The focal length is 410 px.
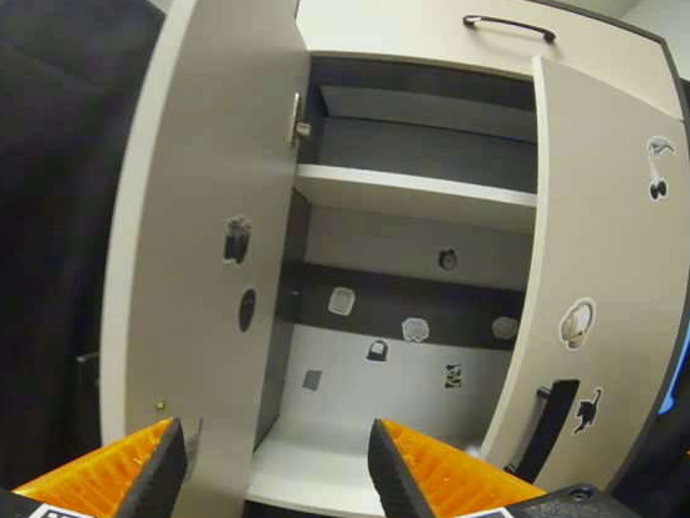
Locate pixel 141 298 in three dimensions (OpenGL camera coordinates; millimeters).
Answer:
(-86, -20, -153)

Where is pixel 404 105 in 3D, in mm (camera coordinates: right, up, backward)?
(101, 271, -580)

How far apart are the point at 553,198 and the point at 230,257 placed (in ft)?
0.954

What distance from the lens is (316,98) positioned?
0.543m

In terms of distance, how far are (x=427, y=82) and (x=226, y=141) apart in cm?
36.8

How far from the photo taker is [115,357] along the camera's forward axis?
0.144 metres

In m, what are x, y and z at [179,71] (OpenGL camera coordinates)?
(-0.075, 0.101, -0.157)

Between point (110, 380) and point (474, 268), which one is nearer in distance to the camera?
point (110, 380)

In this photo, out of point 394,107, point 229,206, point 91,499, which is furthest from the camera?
point 394,107

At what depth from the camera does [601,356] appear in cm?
34.9

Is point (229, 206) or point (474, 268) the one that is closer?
point (229, 206)

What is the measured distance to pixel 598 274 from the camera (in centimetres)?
34.3

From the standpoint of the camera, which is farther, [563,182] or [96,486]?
[563,182]

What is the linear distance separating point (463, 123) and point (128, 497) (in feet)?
2.262

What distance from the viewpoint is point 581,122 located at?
13.20 inches

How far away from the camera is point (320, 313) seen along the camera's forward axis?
0.685m

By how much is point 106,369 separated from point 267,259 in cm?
22.7

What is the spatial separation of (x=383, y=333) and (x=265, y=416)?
0.254 m

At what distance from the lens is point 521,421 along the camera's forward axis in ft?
1.109

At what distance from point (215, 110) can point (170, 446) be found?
0.638ft

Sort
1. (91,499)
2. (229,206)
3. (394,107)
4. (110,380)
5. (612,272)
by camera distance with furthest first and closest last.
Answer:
(394,107)
(612,272)
(229,206)
(110,380)
(91,499)

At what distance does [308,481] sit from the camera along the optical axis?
1.504ft

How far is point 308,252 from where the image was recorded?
2.262ft
